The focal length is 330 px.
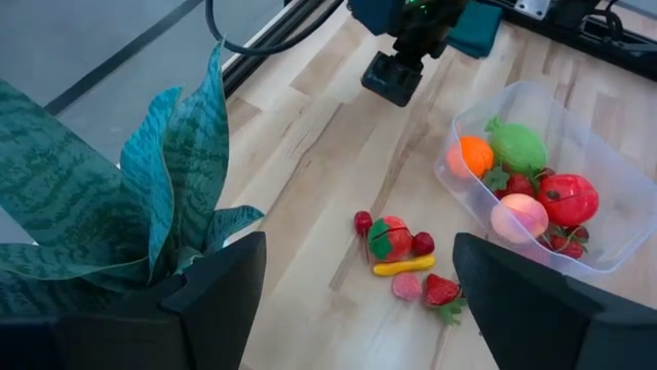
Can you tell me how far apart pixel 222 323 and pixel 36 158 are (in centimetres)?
15.4

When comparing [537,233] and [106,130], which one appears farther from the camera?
[106,130]

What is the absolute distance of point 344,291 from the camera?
33.3cm

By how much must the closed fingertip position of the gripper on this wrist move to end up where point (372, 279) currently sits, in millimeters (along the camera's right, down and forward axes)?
(32, 74, 231)

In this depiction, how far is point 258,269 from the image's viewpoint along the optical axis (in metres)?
0.096

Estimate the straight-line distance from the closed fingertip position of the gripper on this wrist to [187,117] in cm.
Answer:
13.5

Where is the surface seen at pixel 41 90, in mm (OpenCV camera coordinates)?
(-1299, -436, 1474)

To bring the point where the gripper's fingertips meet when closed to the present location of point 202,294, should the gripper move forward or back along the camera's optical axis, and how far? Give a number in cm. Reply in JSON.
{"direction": "back", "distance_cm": 4.5}

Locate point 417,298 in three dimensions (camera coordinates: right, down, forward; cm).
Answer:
(8.7, 11.1, 33.4)

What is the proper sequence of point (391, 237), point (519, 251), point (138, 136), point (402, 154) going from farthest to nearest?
point (402, 154) → point (519, 251) → point (391, 237) → point (138, 136)

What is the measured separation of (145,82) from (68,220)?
1661 mm

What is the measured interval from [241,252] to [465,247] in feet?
0.214

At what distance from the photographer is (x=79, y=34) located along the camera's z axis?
5.398 ft

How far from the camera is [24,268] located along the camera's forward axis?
0.435 ft

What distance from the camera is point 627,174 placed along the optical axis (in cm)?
43.6

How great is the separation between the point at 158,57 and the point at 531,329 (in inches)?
76.17

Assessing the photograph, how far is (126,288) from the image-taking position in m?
0.173

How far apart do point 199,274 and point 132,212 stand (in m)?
0.140

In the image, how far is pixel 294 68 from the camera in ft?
1.530

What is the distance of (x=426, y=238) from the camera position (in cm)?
34.4

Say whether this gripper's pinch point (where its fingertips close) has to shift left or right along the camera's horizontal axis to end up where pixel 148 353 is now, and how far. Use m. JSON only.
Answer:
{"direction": "left", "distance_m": 0.037}

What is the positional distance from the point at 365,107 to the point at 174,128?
0.986 feet

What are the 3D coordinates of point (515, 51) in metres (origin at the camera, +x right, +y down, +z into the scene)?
(0.300, -0.221, 0.535)

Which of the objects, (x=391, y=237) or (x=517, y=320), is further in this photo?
(x=391, y=237)

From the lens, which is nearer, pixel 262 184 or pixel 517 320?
pixel 517 320

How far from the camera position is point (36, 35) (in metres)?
1.610

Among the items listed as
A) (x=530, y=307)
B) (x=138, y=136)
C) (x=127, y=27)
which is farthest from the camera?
(x=127, y=27)
